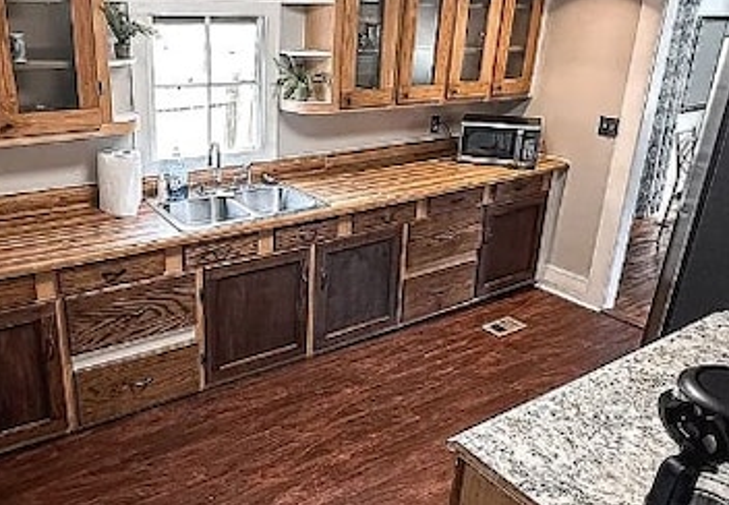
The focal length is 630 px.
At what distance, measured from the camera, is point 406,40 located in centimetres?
345

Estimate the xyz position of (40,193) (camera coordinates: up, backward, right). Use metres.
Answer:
(0.27, -2.72, -1.50)

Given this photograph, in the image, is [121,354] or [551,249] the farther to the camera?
[551,249]

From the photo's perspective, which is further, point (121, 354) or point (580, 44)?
point (580, 44)

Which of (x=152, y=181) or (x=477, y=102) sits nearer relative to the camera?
(x=152, y=181)

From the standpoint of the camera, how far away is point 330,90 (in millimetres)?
3288

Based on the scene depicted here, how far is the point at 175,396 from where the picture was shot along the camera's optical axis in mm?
2855

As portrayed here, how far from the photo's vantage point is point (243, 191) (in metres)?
3.26

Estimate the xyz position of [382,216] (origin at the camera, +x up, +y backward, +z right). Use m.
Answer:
(0.19, -3.35, 0.07)

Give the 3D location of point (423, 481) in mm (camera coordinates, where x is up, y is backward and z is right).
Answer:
(-900, -2597, 213)

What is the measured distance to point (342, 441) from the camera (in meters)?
2.77

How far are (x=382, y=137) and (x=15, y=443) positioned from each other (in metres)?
2.63

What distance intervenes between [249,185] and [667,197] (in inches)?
162

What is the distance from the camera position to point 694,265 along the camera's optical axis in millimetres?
2627

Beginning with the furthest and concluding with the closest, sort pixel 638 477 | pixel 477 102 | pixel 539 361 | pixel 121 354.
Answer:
pixel 477 102
pixel 539 361
pixel 121 354
pixel 638 477

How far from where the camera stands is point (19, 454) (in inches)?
95.5

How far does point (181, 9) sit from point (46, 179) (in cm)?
102

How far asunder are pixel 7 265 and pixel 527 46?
328 cm

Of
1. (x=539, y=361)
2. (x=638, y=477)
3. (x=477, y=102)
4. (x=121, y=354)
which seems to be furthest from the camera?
(x=477, y=102)

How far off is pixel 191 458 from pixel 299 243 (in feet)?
3.61

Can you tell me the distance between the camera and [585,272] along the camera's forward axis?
4.27 metres

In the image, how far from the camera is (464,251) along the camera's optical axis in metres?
3.88

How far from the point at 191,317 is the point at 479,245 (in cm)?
187
